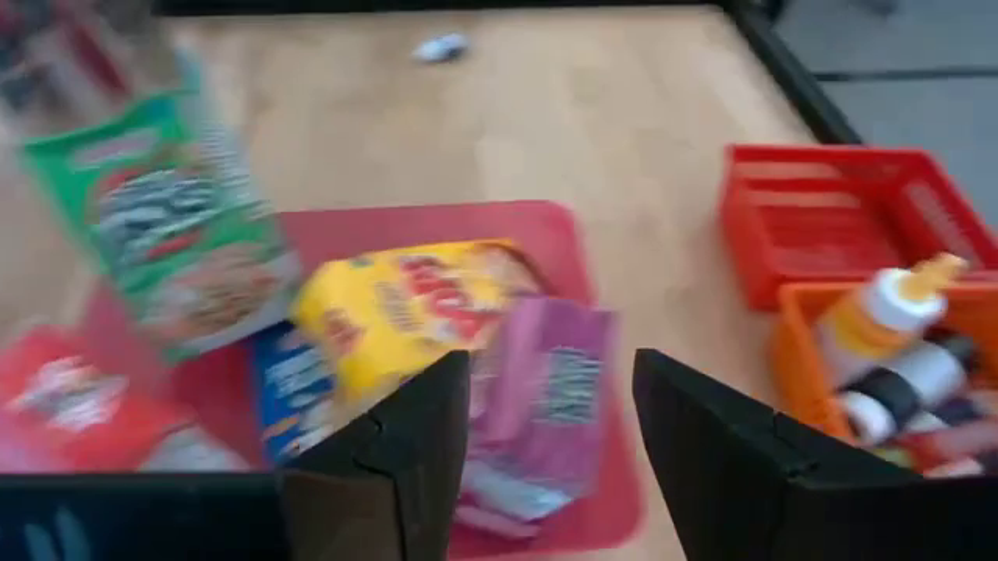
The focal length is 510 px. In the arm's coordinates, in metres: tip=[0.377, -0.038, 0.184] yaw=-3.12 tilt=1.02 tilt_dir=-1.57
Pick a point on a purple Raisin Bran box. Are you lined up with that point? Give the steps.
Purple Raisin Bran box: pixel (538, 374)
Going straight down, the gripper lands at: (530, 465)
Gap right in the image ≈ 0.004 m
Gap up in the image ≈ 0.030 m
Image right, in the arm's axes = (cos(yaw), sin(yaw)) = (cos(-3.12), sin(-3.12)) = (-1.000, -0.022)
Image up, in the arm's axes = (-sin(yaw), cos(yaw)) = (0.022, -1.000)
Move = gap right · image right + gap up · image up = 0.004 · (-1.000, -0.022) + 0.030 · (0.022, -1.000) = (-0.003, -0.030) m
Goal = tip + move = (0.377, -0.038) + (-0.003, -0.030) = (0.374, -0.068) m
Distance to move = √((-0.003)² + (-0.030)²) = 0.030 m
Lined up (within 0.02 m)? 0.030 ≥ 0.02, so no
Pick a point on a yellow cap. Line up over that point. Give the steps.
Yellow cap: pixel (933, 273)
Going straight down, the gripper lands at: (530, 465)
Gap right in the image ≈ 0.181 m
Gap up in the image ≈ 0.086 m
Image right, in the arm's axes = (cos(yaw), sin(yaw)) = (cos(-3.12), sin(-3.12)) = (-1.000, -0.022)
Image up, in the arm's axes = (-sin(yaw), cos(yaw)) = (0.022, -1.000)
Move = gap right · image right + gap up · image up = 0.181 · (-1.000, -0.022) + 0.086 · (0.022, -1.000) = (-0.179, -0.090) m
Goal = tip + move = (0.377, -0.038) + (-0.179, -0.090) = (0.198, -0.128) m
Distance to move = √((-0.179)² + (-0.090)²) = 0.200 m
Lined up before moving (within 0.02 m)? 0.200 ≥ 0.02, so no
